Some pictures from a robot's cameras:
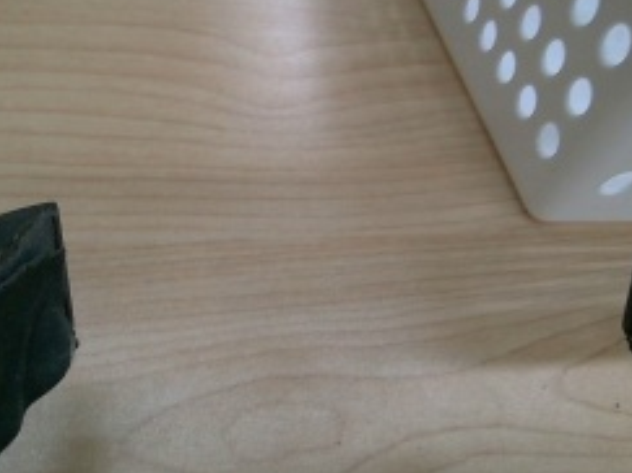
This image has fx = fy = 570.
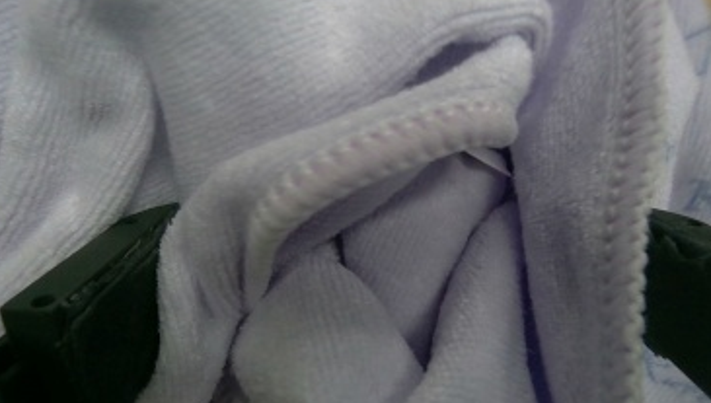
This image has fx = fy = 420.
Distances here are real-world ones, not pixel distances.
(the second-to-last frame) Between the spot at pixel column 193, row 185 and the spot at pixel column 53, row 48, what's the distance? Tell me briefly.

Around 6.7cm.

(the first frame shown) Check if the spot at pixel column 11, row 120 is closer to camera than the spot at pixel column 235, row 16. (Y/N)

Y

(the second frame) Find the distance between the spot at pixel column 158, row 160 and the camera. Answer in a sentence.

The camera is 8.6cm from the spot at pixel column 158, row 160.

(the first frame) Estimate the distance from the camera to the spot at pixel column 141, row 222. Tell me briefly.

13.5cm from the camera.

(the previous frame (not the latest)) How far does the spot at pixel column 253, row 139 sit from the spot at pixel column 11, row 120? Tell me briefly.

Best guess: 6.5cm.

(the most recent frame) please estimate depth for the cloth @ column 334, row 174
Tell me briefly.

About 6.2cm.

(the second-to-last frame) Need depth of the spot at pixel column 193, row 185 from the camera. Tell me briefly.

14.5cm from the camera.

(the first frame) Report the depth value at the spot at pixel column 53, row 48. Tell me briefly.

Looks like 16.3cm.

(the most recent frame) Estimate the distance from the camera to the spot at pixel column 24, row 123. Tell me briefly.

Maybe 8.2cm.

